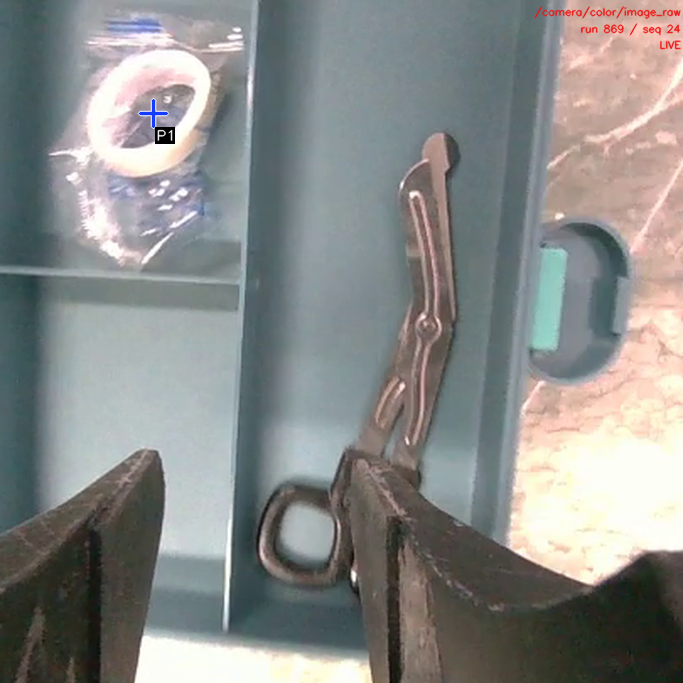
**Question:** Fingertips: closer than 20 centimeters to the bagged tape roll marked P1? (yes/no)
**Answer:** yes

